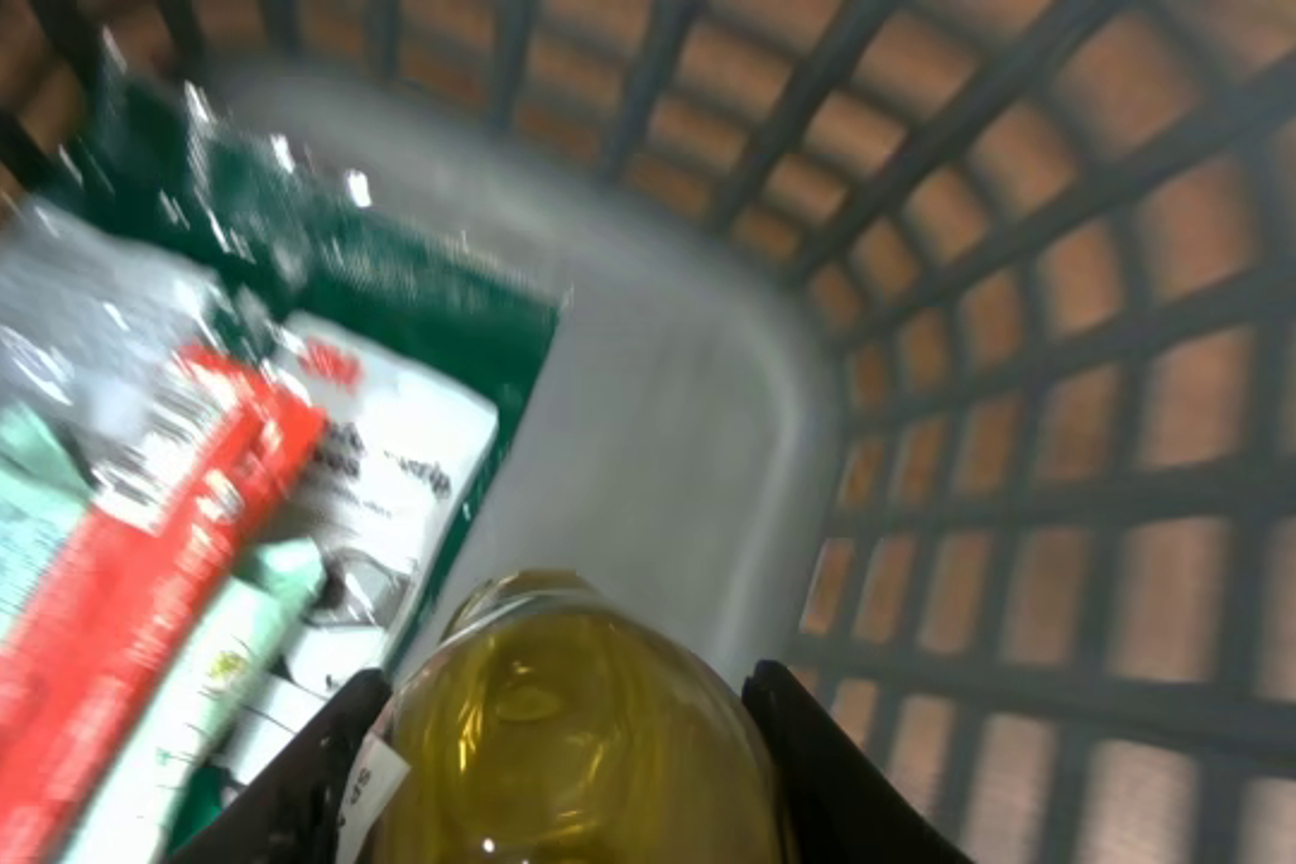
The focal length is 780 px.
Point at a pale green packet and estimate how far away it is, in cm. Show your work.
Location: (265, 598)
Endpoints: (161, 686), (227, 726)
Size in pixels = √((227 - 161)² + (726 - 686)²) = 77 px
True size ≈ 1.6 cm
Distance = focal length × true size / size in pixels = 780 × 1.6 / 77 = 16.2 cm
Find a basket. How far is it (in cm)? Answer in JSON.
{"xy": [990, 200], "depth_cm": 17.3}
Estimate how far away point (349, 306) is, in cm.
21.3
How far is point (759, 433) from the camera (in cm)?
23.9
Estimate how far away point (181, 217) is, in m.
0.205
